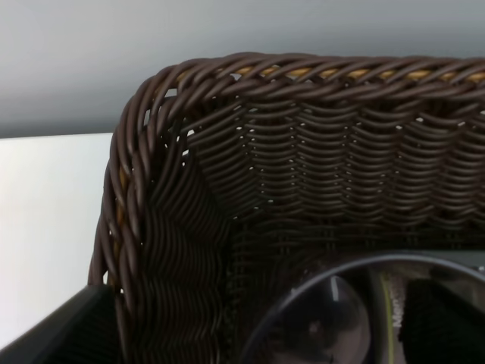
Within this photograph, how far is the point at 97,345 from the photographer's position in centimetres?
10.9

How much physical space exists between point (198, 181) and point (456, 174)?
4.37 inches

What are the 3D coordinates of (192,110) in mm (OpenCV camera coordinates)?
(-20, -27, 165)

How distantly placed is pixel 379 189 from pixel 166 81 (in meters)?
0.108

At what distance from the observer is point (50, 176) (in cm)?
24.9

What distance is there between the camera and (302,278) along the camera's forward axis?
0.666ft

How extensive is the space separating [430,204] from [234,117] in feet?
0.352

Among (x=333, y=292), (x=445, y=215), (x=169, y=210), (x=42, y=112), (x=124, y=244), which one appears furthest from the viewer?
(x=42, y=112)

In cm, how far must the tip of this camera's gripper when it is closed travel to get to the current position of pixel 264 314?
8.8

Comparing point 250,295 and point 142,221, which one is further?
point 250,295

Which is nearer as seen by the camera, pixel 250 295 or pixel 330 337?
pixel 330 337

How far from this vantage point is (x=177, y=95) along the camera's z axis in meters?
0.161

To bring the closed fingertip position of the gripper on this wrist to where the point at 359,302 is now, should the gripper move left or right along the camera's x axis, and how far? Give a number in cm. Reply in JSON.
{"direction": "right", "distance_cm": 4.3}

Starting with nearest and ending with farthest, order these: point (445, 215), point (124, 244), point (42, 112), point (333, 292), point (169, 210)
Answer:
point (124, 244), point (169, 210), point (333, 292), point (445, 215), point (42, 112)

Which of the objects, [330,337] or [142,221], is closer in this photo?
[142,221]

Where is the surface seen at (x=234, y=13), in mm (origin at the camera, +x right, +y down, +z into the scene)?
(-6, -79, 213)

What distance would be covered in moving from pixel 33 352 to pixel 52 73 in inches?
7.38

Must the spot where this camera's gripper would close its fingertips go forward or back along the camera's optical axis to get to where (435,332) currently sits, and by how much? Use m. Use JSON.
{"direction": "back", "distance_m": 0.020}

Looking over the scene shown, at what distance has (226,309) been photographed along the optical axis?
0.712 feet

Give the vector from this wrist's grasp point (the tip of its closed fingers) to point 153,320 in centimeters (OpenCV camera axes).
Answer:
(-3.4, 1.5, 3.0)

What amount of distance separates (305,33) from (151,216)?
0.127 meters

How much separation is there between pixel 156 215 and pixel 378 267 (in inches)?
3.65

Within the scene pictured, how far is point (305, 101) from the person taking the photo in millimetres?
165

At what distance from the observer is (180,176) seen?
0.177 metres

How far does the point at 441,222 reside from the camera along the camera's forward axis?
22.4 centimetres

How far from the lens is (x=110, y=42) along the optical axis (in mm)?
220

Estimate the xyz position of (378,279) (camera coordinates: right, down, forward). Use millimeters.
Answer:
(53, 38, 186)
